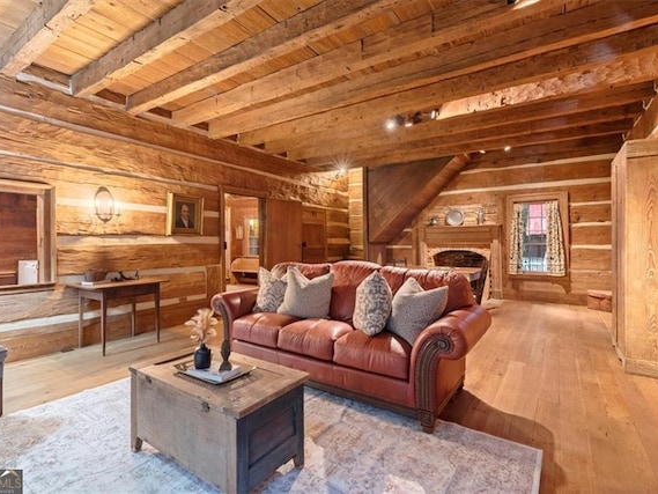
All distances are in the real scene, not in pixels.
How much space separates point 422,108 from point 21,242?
4.74 m

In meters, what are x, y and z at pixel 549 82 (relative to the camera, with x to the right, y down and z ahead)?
(2.33, -1.74, 3.72)

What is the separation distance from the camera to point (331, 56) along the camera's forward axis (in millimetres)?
3062

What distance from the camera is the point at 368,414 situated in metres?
2.39

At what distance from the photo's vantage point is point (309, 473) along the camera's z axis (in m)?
1.77

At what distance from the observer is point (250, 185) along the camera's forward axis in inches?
224

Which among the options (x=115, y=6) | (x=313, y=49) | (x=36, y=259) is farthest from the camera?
(x=36, y=259)

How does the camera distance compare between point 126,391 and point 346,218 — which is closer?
point 126,391

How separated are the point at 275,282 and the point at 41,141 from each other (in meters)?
2.77

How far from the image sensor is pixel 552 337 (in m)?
4.36

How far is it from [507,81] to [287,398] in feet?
11.3

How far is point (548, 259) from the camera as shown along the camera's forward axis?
6593mm

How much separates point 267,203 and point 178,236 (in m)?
1.78

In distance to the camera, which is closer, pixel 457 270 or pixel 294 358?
pixel 294 358

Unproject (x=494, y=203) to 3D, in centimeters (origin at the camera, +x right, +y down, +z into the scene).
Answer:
(332, -89, 705)

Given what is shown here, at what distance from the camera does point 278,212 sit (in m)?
6.20

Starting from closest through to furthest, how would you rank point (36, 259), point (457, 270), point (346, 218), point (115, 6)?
point (115, 6) → point (36, 259) → point (457, 270) → point (346, 218)

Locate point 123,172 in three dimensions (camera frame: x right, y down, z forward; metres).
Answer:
(-2.46, -0.88, 4.05)

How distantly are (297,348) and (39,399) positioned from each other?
6.39ft

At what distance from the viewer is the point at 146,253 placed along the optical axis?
4328mm

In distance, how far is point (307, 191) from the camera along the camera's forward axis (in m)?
7.07

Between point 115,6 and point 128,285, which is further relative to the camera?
point 128,285

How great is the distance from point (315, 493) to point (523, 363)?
2656mm
